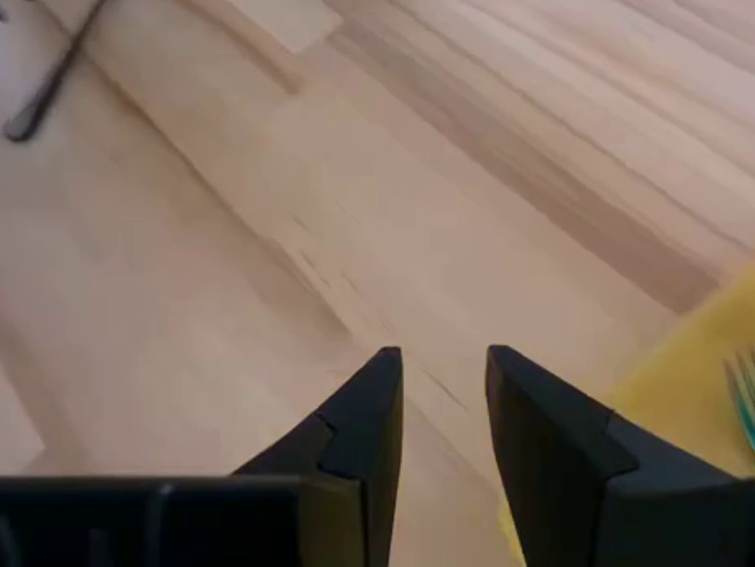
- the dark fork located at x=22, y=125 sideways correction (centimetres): left: 25.0
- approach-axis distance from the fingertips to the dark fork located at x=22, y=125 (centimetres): 24.7
